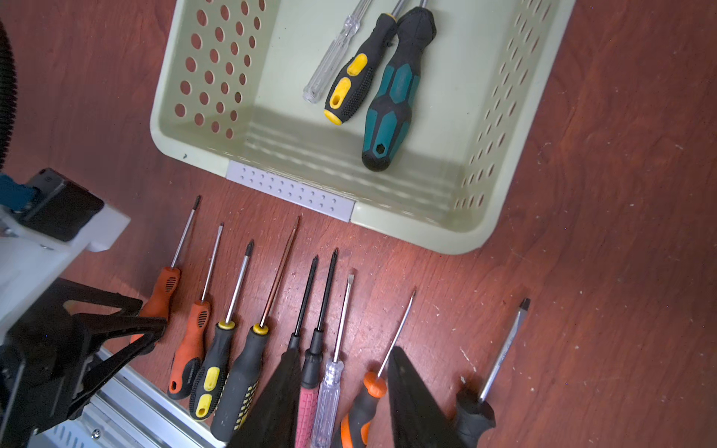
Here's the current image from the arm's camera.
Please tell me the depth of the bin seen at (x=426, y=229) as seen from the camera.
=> 120 millimeters
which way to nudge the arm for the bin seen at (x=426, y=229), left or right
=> right
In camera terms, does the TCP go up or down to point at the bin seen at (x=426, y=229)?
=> up
